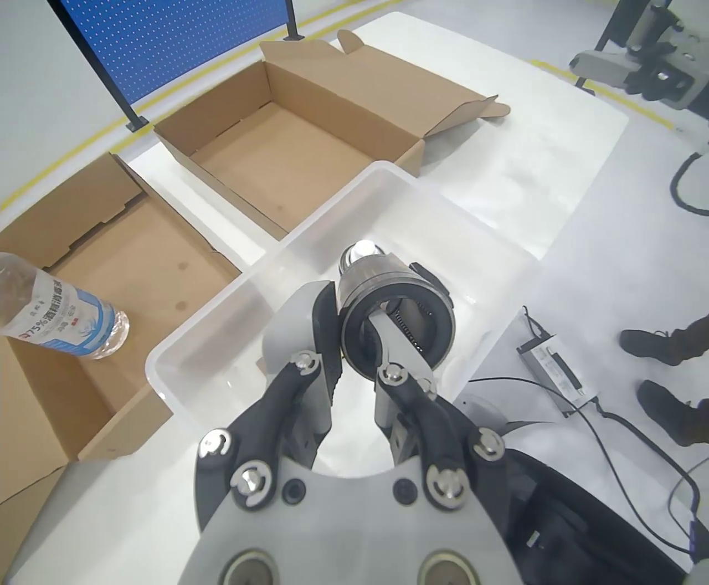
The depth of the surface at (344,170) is 15.8 in.
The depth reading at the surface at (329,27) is 82.4 in.
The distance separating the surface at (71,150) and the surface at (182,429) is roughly 94.2 in.
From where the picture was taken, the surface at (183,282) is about 13.1 in away.
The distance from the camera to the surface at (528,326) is 40.7 in.
